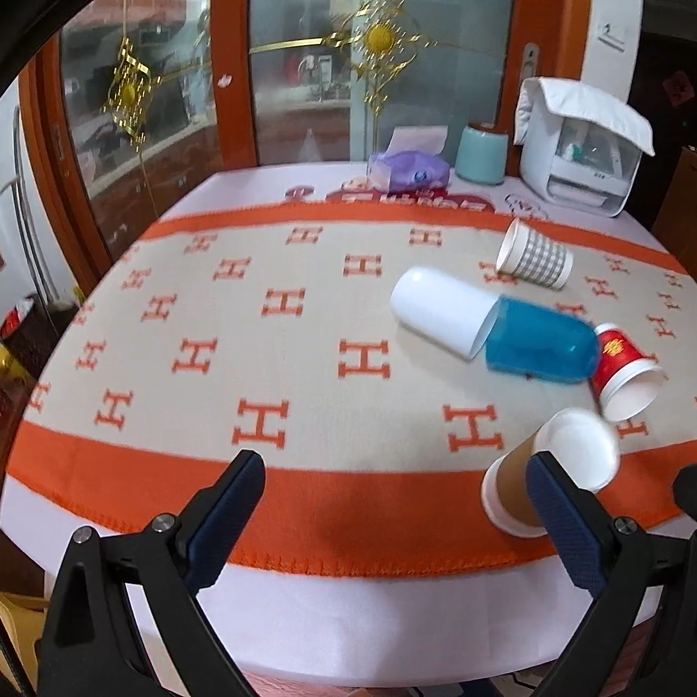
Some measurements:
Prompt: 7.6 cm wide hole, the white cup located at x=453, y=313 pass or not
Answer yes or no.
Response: yes

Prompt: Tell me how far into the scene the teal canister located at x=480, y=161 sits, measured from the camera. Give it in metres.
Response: The teal canister located at x=480, y=161 sits about 0.584 m away.

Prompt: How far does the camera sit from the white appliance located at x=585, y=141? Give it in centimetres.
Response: Its depth is about 49.1 cm.

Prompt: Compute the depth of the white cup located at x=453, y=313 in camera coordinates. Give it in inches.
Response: Estimated at 10.9 in.

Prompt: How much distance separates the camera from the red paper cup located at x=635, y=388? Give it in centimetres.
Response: Looks like 25.2 cm.

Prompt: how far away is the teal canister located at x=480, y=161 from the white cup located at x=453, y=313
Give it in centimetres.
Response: I'd say 51.1 cm.

